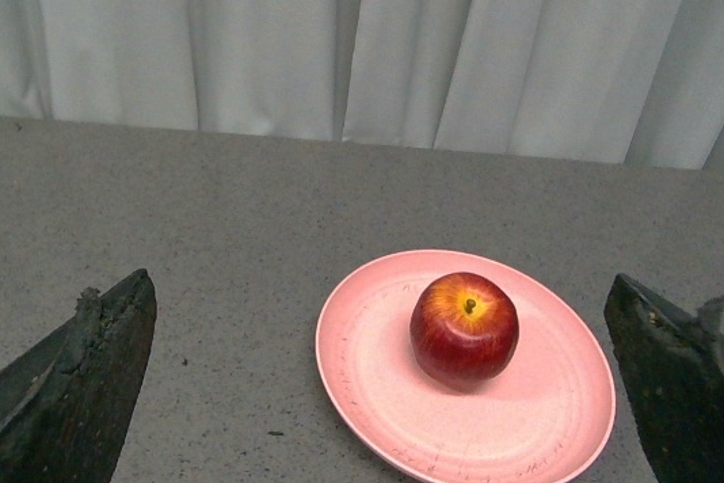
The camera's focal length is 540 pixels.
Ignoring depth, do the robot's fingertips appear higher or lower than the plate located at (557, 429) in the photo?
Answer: The robot's fingertips are higher in the photo.
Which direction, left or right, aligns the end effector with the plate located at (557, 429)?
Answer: Pretty sure it's right.
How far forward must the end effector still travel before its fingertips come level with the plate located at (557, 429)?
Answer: The plate located at (557, 429): 169 mm.
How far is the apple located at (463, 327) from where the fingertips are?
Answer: Around 301 mm to the apple located at (463, 327).
